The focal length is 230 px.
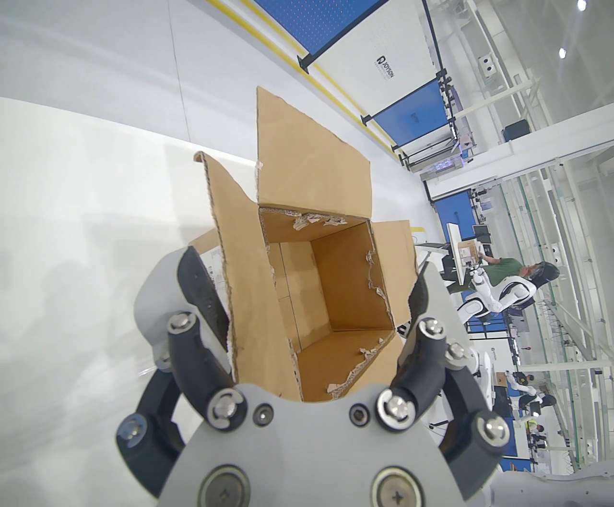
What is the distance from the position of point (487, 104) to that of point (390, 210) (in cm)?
363.9

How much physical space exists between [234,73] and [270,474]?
1821 millimetres

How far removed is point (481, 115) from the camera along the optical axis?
15.333 feet

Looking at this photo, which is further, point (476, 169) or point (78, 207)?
point (476, 169)

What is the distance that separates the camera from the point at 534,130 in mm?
4330

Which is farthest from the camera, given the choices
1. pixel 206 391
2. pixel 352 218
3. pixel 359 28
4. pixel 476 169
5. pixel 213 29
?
pixel 476 169

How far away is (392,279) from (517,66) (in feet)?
21.790

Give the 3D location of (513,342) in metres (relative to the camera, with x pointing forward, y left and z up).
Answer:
(3.835, -3.578, -1.566)

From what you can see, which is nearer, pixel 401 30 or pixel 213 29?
pixel 213 29

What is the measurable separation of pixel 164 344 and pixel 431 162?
519.8 centimetres

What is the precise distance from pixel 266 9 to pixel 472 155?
497.1 cm

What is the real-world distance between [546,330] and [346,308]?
21.540 feet

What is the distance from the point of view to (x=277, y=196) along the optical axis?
25.4 cm

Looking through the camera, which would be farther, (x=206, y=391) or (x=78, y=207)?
(x=78, y=207)

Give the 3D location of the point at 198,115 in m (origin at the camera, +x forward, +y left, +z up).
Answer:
(1.109, 0.559, 0.685)

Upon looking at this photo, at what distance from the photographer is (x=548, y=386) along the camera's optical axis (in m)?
4.524

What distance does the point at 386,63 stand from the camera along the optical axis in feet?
7.325

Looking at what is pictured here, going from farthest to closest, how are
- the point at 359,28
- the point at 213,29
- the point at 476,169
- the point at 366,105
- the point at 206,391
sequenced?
the point at 476,169 > the point at 366,105 > the point at 359,28 > the point at 213,29 > the point at 206,391

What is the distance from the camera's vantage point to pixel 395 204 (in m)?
3.444

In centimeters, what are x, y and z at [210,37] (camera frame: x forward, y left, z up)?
(127.3, 59.6, 127.6)

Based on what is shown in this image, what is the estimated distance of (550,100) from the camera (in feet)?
13.013

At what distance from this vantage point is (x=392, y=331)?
448 mm

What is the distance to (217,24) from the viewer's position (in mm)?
1334
